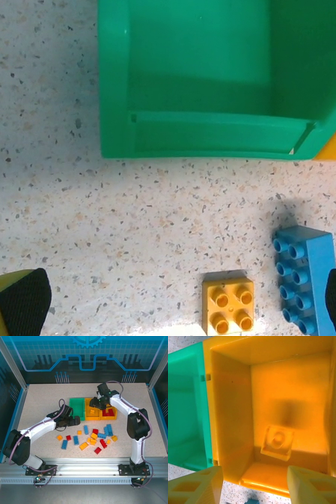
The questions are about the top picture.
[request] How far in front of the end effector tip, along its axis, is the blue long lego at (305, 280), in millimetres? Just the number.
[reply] 61
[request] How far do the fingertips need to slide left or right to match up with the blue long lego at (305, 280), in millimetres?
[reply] right by 70
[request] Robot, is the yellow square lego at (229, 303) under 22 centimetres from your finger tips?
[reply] Yes.
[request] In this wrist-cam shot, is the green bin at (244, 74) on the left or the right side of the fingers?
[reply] right
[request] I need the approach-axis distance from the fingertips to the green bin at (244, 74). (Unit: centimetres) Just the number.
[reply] 13.3
